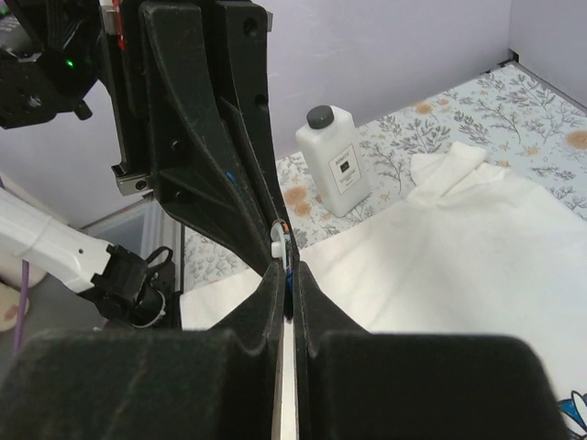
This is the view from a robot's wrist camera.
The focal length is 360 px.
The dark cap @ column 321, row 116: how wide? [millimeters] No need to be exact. 33 mm.
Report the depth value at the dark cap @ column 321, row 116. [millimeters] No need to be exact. 471 mm.
